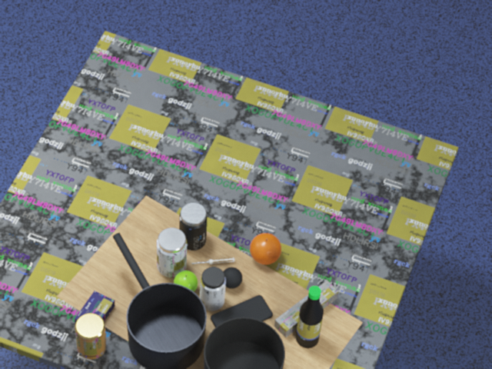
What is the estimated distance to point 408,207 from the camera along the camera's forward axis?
3949mm

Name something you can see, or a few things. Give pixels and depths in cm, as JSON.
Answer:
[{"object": "screwdriver", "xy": [218, 260], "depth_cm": 380.2}, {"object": "can", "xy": [91, 336], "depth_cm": 354.2}]

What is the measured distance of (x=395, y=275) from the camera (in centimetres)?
381.7

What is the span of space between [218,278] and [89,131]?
67.5 cm

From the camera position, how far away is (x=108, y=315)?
370.0 centimetres

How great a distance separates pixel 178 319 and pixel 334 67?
5.790 feet

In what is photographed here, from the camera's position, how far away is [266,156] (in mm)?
4029

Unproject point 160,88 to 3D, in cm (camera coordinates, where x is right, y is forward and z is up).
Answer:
(-24.8, 415.6, 27.9)

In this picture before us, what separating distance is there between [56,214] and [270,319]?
65.3 cm

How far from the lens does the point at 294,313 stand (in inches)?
145.34

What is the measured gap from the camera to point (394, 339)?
4559mm

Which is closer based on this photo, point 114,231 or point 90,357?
point 90,357

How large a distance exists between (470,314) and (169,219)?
1.230 meters

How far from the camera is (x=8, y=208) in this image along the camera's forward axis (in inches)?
152.98

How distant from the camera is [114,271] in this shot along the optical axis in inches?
148.95

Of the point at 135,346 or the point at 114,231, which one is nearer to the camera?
the point at 135,346

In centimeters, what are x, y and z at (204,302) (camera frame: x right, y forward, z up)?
(-10.8, 370.2, -30.4)
